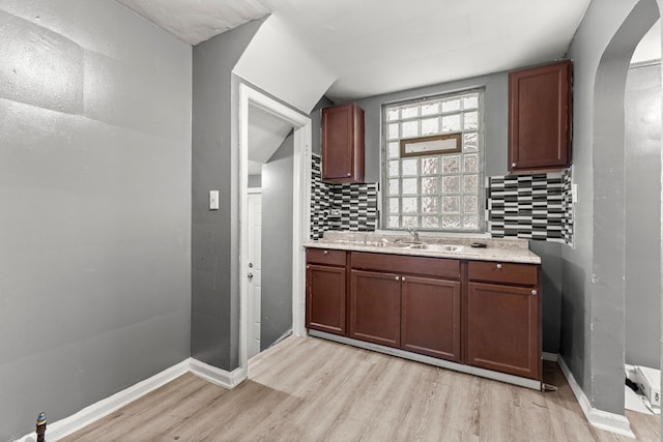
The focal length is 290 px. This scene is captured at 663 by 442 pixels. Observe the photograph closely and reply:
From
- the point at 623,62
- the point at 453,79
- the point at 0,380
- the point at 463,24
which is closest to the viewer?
the point at 0,380

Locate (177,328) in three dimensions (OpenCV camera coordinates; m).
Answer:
(-1.12, 0.79, 2.14)

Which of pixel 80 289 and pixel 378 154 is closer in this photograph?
pixel 80 289

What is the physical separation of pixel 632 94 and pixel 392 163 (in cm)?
191

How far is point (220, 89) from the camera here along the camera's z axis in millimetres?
2100

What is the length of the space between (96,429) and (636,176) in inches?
153

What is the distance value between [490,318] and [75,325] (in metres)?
2.58

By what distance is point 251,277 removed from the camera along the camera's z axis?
352cm

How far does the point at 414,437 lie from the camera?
5.08 feet

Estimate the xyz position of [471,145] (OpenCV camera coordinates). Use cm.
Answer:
(136, -73, 284)

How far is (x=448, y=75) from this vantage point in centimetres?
272

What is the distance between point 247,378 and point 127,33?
2421 millimetres

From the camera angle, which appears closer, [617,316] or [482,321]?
[617,316]

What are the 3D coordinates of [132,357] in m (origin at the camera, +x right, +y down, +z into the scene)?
(-1.26, 0.86, 1.85)

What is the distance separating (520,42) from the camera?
221 centimetres

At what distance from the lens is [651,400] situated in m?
1.83

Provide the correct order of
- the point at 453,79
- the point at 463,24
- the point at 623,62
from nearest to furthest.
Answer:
the point at 623,62 < the point at 463,24 < the point at 453,79

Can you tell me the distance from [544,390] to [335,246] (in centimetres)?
181

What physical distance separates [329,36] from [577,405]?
2.95 m

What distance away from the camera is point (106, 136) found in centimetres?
172

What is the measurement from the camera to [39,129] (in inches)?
57.2

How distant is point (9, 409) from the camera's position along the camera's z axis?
53.6 inches
